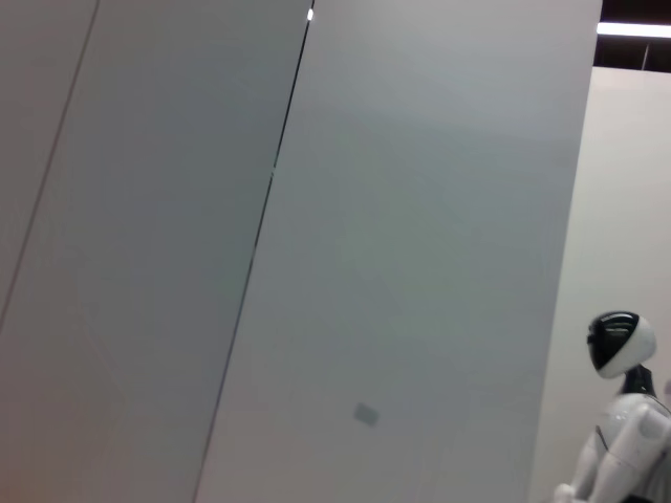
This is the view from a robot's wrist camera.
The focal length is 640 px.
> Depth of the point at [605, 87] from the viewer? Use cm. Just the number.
281.6
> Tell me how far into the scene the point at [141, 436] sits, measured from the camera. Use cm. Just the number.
67.7
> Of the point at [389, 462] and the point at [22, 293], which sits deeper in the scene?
point at [389, 462]
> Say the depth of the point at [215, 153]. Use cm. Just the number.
73.1
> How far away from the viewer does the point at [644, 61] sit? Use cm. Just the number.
364.8
